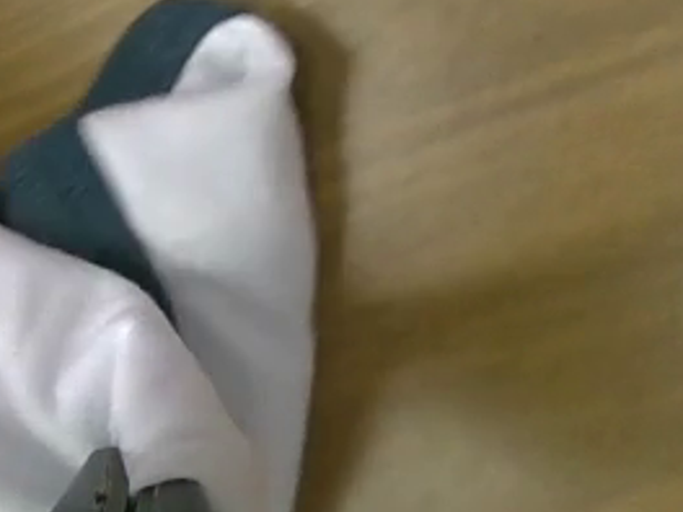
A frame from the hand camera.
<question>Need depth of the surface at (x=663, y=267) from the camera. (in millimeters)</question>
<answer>~161 mm</answer>
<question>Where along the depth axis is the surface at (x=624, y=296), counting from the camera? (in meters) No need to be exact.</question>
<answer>~0.16 m</answer>
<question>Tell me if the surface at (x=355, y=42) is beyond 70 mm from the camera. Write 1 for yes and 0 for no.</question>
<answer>1</answer>
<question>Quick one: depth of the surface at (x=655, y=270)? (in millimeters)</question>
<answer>~161 mm</answer>
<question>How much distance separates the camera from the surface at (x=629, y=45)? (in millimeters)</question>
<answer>~155 mm</answer>
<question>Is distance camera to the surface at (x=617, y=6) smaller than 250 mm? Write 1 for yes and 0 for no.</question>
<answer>1</answer>
